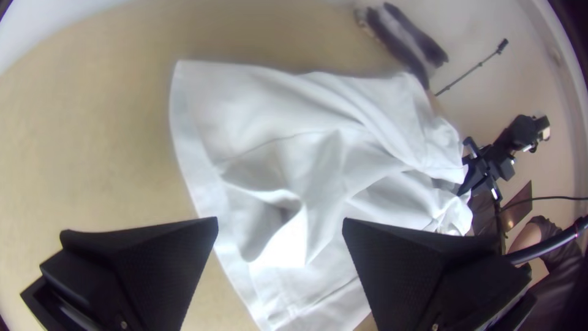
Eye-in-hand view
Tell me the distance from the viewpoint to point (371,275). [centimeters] Depth: 7.7 centimeters.
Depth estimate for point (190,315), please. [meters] 0.121 meters.
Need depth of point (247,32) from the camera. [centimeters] 26.3 centimeters.
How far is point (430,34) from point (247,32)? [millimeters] 1889 millimeters
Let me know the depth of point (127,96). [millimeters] It's 157 millimeters away.
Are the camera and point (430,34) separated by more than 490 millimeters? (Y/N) Y
